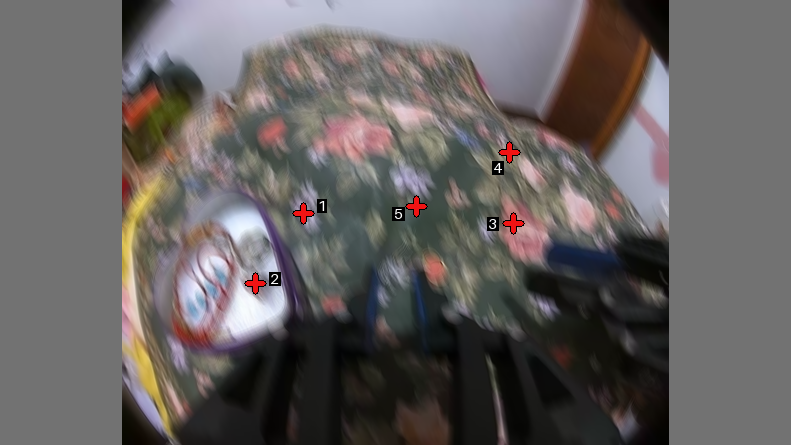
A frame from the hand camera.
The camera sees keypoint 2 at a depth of 8 cm.
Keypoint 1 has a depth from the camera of 13 cm.
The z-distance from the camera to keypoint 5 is 13 cm.
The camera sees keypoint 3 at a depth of 15 cm.
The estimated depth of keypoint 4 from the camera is 17 cm.
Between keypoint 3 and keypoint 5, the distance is 8 cm.
